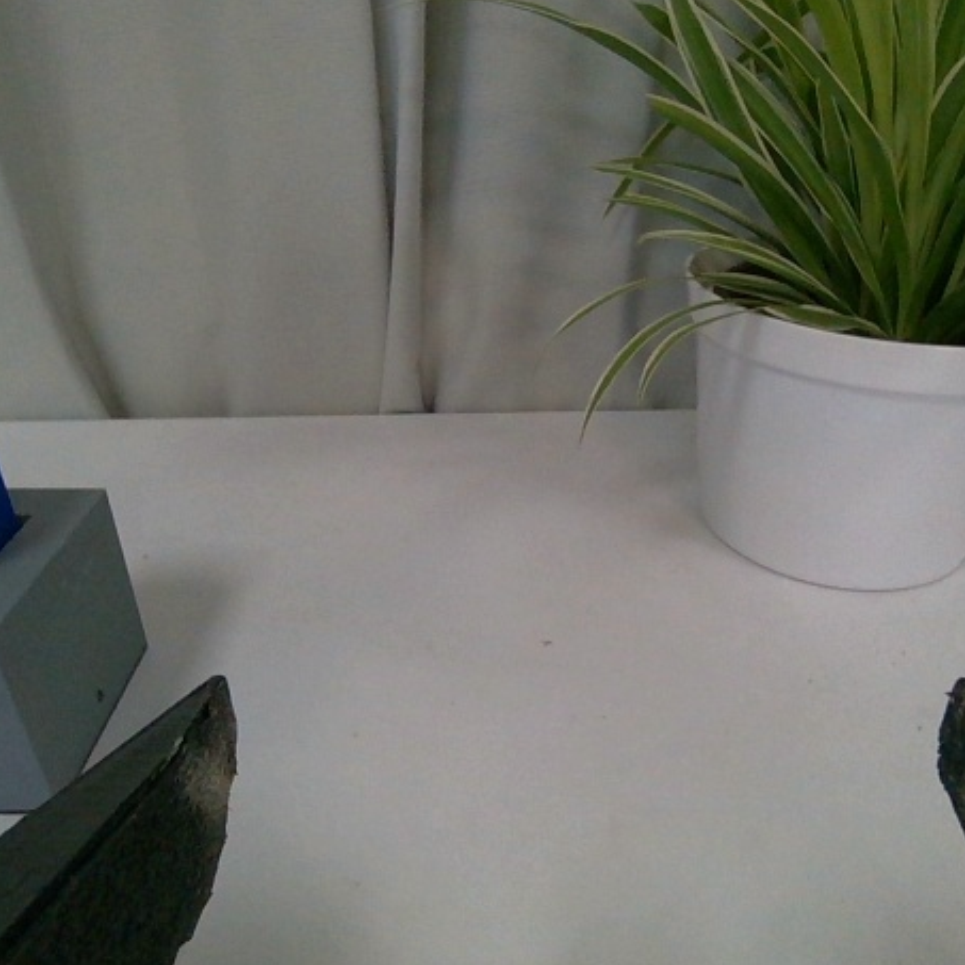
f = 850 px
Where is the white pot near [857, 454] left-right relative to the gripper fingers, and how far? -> Looks like 14.5 centimeters to the right.
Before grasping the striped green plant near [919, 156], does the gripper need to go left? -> No
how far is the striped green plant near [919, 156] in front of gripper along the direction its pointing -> Something like 27.7 centimeters.
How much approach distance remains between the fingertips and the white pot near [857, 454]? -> 25.3 centimeters along the approach axis.
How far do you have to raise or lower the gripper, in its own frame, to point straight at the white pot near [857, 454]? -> It's 9.4 centimeters down in the gripper's frame.
